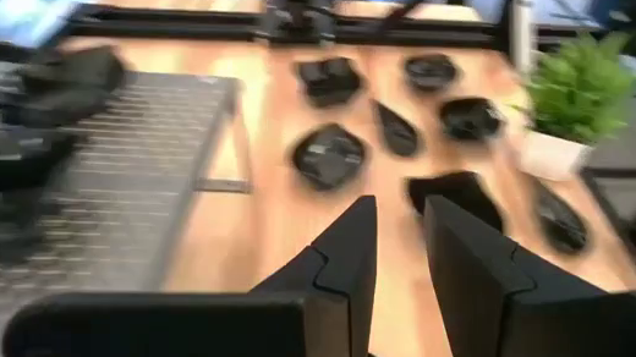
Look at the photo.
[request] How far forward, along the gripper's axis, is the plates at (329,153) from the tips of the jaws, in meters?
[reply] ~0.319 m
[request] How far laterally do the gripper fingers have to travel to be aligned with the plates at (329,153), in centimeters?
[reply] 5.3 cm left
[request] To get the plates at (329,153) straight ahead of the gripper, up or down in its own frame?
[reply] down
